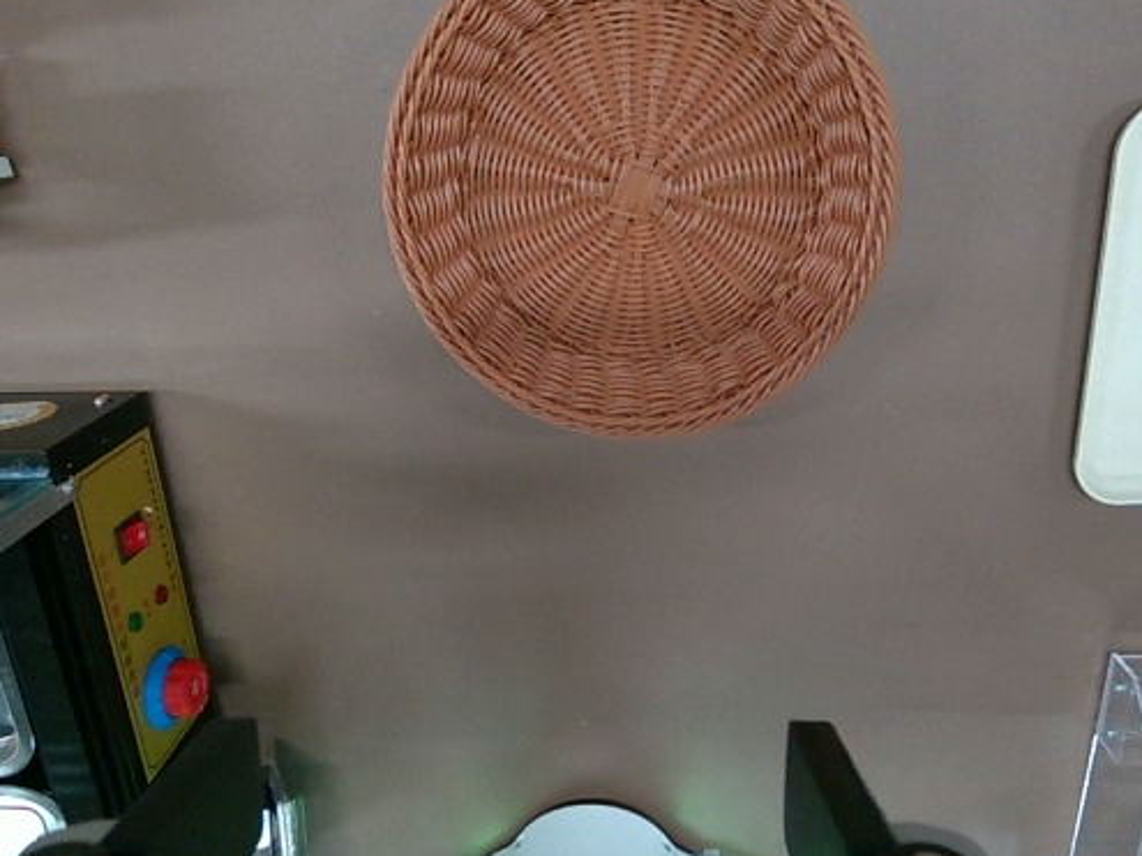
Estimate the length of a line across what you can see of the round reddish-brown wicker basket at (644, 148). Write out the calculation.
Actual span ~ 28.8 cm
Edge pixels: (386, 170), (896, 170)
Span in the image = 896 - 386 = 510 px
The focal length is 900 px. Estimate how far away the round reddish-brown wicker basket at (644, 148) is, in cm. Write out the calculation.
Distance = focal length * actual span / span in the image = 900 * 28.8 / 510 = 50.8 cm
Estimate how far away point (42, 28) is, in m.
0.546
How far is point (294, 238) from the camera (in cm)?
58.6
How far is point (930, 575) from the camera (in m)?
0.654
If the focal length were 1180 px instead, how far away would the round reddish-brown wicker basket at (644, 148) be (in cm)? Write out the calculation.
Distance = focal length * actual span / span in the image = 1180 * 28.8 / 510 = 66.6 cm
